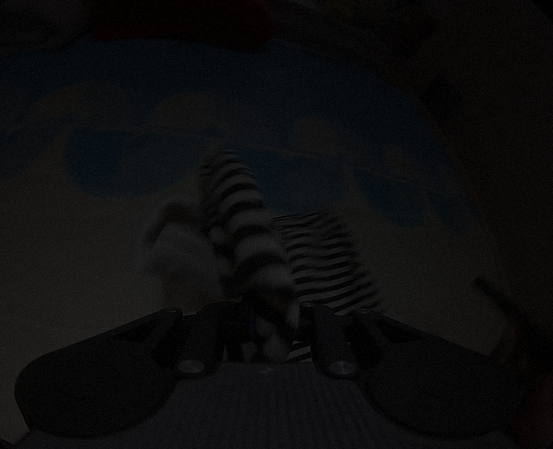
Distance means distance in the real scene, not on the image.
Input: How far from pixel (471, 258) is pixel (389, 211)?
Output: 0.381 m.
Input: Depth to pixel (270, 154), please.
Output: 0.487 m.
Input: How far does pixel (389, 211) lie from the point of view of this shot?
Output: 0.538 m.
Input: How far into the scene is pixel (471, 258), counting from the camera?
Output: 0.607 m.
